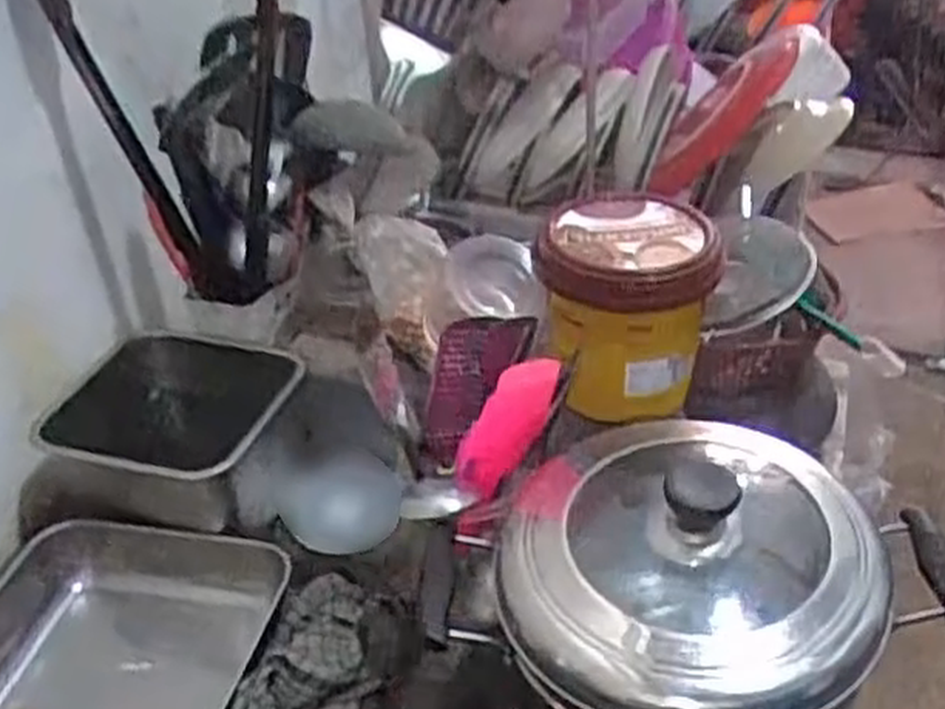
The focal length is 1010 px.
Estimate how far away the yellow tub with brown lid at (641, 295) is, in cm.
73.3
